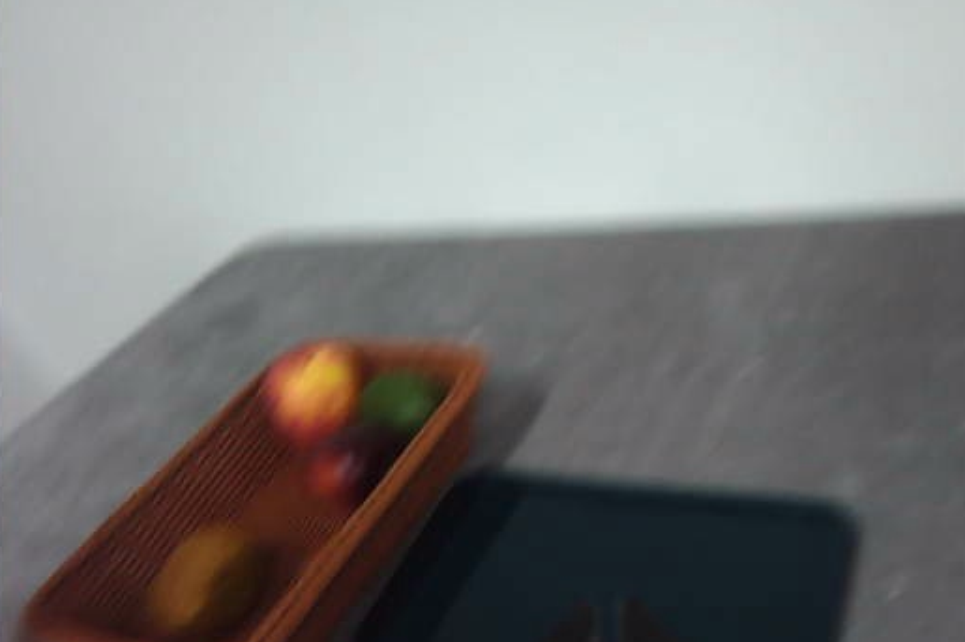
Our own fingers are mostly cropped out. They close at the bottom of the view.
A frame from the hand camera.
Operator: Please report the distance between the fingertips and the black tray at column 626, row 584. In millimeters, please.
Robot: around 361 mm
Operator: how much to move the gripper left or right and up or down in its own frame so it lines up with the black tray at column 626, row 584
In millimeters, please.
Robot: right 13 mm; down 187 mm
